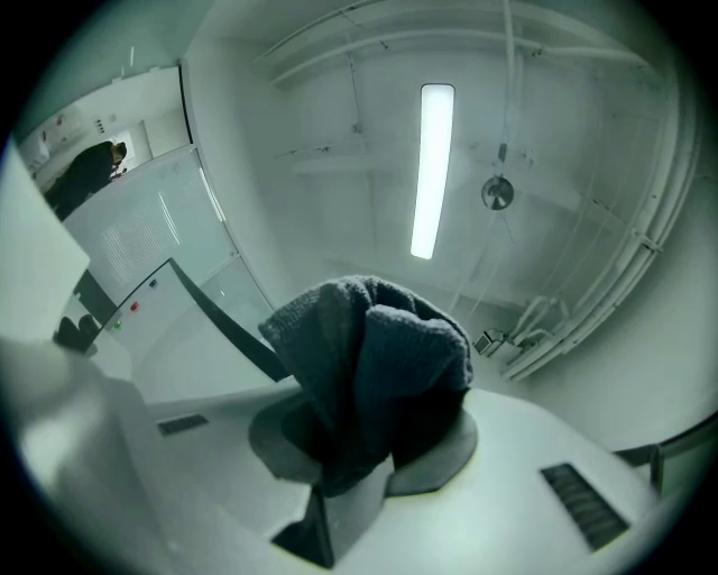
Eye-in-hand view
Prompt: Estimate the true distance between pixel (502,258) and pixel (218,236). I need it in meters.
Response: 3.308 m

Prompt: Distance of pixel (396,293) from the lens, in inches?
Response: 3.4 in

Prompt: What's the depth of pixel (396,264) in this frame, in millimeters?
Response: 2562 mm

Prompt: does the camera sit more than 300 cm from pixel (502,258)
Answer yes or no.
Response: no

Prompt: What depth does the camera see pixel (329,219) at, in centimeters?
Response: 256.2 cm

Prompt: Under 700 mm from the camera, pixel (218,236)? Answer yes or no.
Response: no

